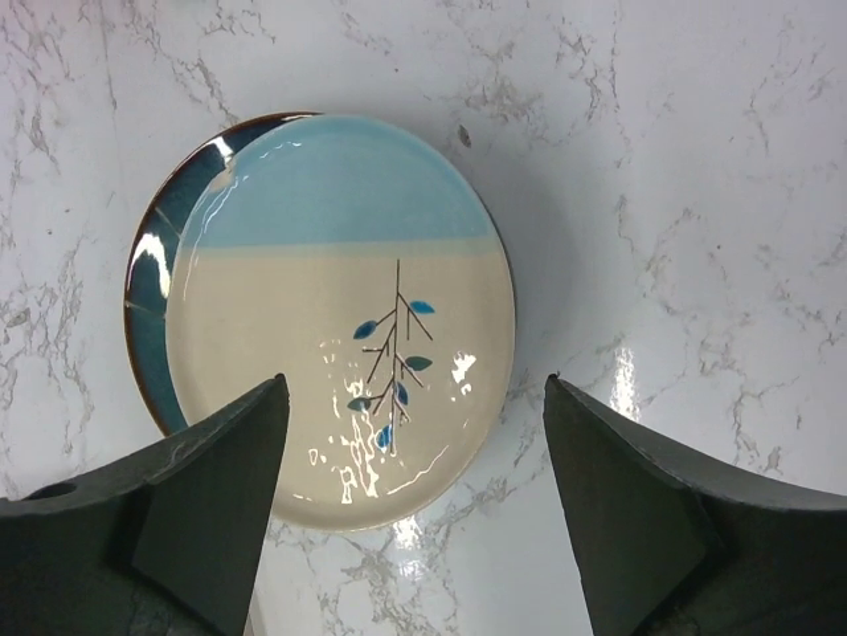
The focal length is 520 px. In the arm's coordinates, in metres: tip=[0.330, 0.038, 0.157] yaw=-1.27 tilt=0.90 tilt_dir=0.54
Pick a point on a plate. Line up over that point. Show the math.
Plate: pixel (339, 264)
Going straight down, the gripper lands at: (471, 365)
Gap right in the picture ≈ -0.068 m
Gap up in the picture ≈ 0.048 m
Picture right, in the arm's axes = (cos(yaw), sin(yaw)) = (cos(-1.27), sin(-1.27)) = (0.296, -0.955)
Picture up, in the arm's axes = (-sin(yaw), cos(yaw)) = (0.955, 0.296)
Move = gap right × picture right + gap up × picture up = -0.068 × (0.296, -0.955) + 0.048 × (0.955, 0.296) = (0.026, 0.079) m
Target = tip + move = (0.330, 0.038) + (0.026, 0.079) = (0.356, 0.117) m
Length of the move = √(0.026² + 0.079²) = 0.083 m
Lined up before the move (within 0.02 m)? 0.083 ≥ 0.02, so no
